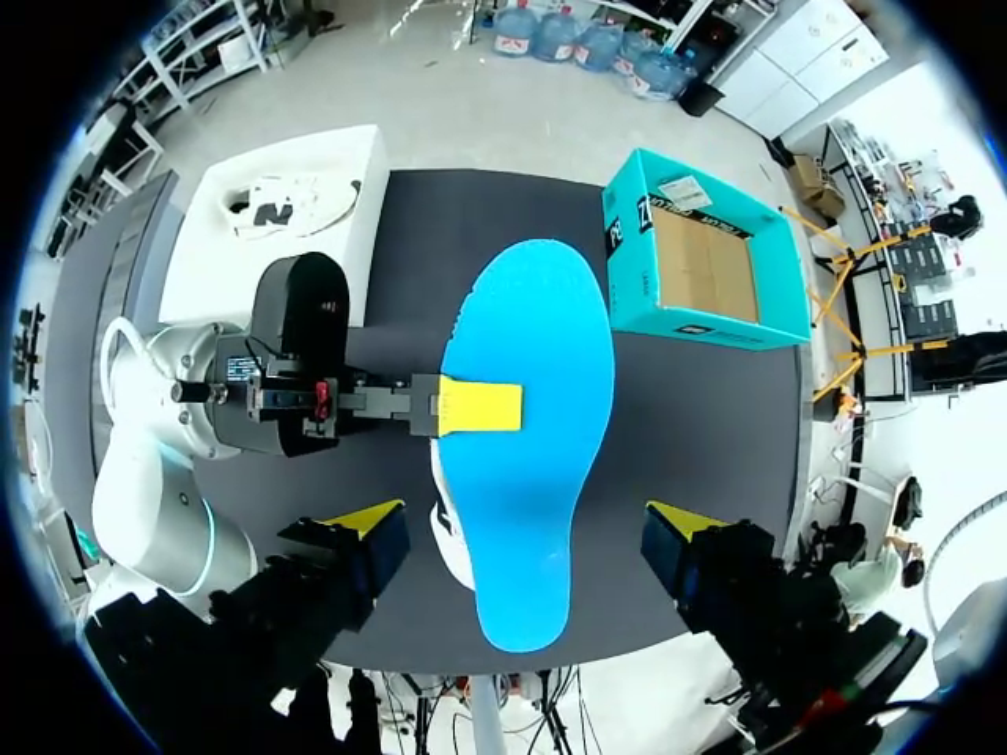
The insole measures 0.080 meters across.
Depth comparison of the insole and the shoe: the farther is the shoe.
